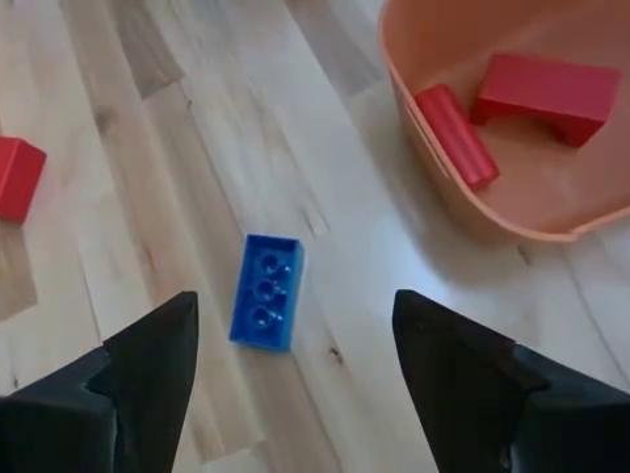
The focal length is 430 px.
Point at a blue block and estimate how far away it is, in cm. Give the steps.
Position in the image: (274, 255)
Edge pixels: (258, 347), (276, 236)
Apparent size = √((276 − 258)² + (347 − 236)²) = 112 px
True size ≈ 6.5 cm
Distance from the camera = focal length × true size ÷ apparent size = 430 × 6.5 ÷ 112 = 25.0 cm
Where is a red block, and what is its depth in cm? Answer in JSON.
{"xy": [15, 159], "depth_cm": 32.5}
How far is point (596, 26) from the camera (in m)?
0.25
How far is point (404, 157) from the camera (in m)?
0.27
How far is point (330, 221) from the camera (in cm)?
27.0
